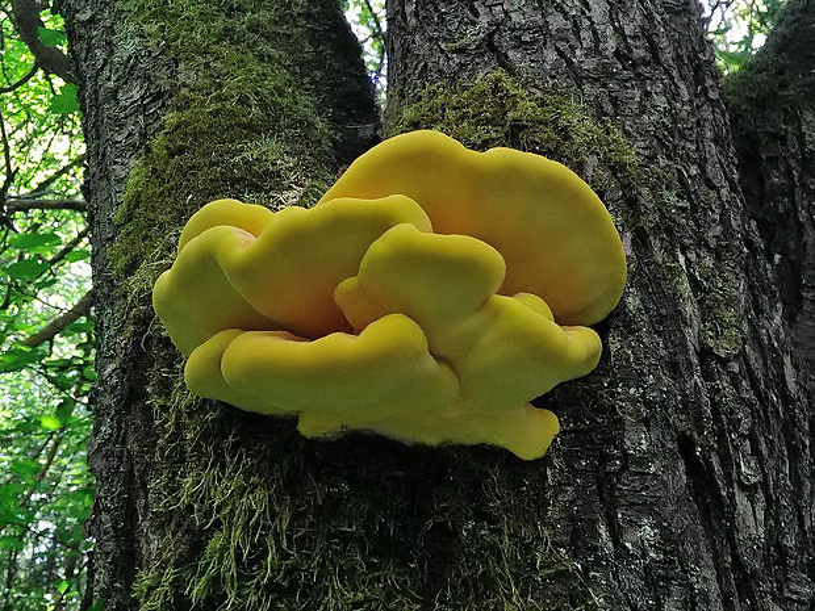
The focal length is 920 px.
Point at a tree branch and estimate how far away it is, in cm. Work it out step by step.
Location: (61, 322)
Edge pixels: (26, 346), (92, 298)
Apparent size = sqrt((92 - 26)**2 + (346 - 298)**2) = 82 px
Real size ~ 13.8 cm
Depth = focal length * real size / apparent size = 920 * 13.8 / 82 = 154.8 cm
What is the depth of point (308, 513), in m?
0.612
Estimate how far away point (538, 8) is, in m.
0.795
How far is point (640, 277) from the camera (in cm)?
68.3
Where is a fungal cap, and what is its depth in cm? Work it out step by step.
Location: (505, 216)
Edge pixels: (373, 147), (623, 279)
Apparent size = sqrt((623 - 373)**2 + (279 - 147)**2) = 283 px
Real size ~ 18.3 cm
Depth = focal length * real size / apparent size = 920 * 18.3 / 283 = 59.5 cm
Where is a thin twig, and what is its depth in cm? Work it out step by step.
Location: (44, 205)
Edge pixels: (5, 205), (87, 204)
Apparent size = sqrt((87 - 5)**2 + (205 - 204)**2) = 82 px
Real size ~ 14.1 cm
Depth = focal length * real size / apparent size = 920 * 14.1 / 82 = 158.2 cm
